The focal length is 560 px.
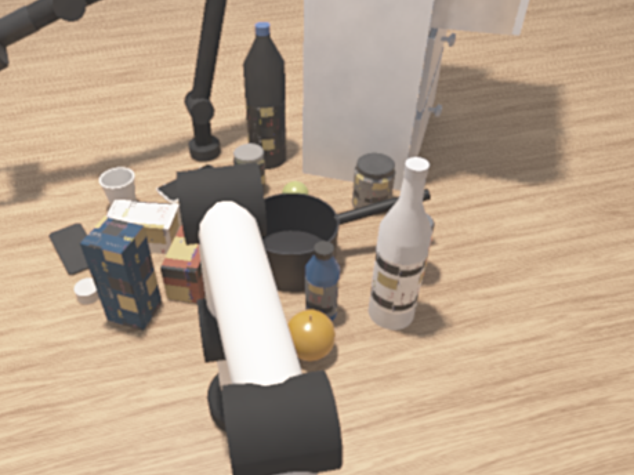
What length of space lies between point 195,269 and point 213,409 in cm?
24.4

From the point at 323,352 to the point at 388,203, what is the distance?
30.6cm

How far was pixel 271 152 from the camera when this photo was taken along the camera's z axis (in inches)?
48.95

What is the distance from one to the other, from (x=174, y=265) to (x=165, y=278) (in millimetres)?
32

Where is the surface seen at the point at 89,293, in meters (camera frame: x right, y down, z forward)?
(-0.400, 0.098, 0.941)

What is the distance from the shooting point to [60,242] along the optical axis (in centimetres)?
105.9

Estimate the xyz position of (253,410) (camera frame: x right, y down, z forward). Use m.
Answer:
(-0.050, 0.135, 0.428)

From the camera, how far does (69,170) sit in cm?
125.6

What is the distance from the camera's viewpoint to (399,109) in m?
1.103

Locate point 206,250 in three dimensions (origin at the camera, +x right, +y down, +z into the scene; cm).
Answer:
(-11.1, 1.3, 54.9)

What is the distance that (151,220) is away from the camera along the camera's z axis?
102.5 centimetres

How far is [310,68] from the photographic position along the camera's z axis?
1097 millimetres

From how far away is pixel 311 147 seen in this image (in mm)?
1213

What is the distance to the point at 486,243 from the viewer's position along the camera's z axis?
110.2 centimetres

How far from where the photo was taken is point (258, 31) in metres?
1.092
